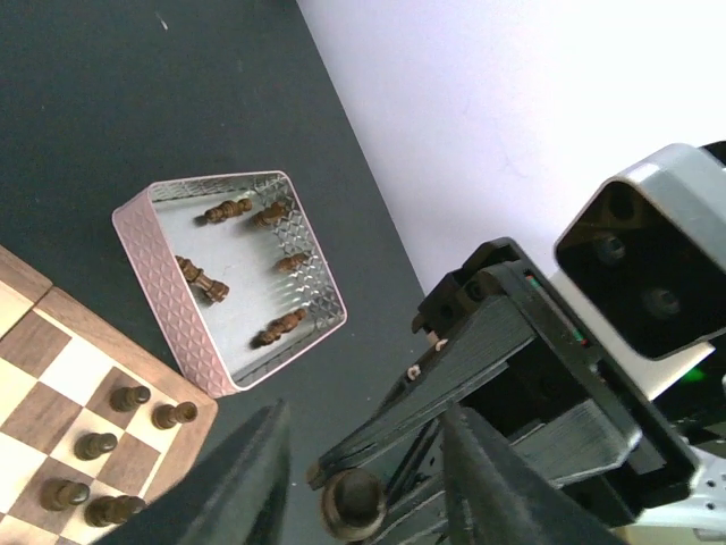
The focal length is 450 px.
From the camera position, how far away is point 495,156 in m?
0.69

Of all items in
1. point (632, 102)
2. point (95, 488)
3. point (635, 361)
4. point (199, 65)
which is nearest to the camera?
point (635, 361)

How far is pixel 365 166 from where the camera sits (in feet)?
2.37

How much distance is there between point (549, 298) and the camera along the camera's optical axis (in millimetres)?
155

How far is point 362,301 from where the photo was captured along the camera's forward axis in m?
0.59

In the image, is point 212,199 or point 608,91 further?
point 608,91

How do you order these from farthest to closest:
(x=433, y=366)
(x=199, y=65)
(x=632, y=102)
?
1. (x=632, y=102)
2. (x=199, y=65)
3. (x=433, y=366)

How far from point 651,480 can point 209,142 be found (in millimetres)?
451

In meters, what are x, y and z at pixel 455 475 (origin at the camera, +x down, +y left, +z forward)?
(0.037, -0.017, 0.081)

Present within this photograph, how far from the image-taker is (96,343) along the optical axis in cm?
28.3

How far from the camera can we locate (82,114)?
1.149 feet

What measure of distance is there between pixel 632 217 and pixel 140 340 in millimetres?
330

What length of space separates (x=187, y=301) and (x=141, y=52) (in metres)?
0.26

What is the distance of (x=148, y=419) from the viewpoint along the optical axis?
295 mm

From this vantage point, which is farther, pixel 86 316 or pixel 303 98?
pixel 303 98

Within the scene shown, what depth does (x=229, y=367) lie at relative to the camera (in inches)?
15.34

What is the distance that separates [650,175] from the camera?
0.10 metres

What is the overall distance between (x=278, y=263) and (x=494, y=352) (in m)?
0.37

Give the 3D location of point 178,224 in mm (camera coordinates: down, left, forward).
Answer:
(-45, 164, 390)

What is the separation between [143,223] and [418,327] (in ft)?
0.77

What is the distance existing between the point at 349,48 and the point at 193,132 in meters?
0.41

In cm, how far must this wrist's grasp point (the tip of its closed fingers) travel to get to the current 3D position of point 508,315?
6.8

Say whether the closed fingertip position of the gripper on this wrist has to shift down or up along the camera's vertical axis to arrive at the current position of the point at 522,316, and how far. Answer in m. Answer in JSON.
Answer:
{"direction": "up", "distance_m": 0.020}

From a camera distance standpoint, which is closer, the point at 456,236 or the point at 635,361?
the point at 635,361

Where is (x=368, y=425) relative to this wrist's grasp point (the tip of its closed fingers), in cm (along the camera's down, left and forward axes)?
(0.8, 0.0, 2.6)

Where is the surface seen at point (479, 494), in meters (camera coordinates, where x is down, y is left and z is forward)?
(0.032, -0.017, 0.065)

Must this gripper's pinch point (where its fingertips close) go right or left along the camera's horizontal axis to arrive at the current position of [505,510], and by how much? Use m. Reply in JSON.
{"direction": "right", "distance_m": 0.017}
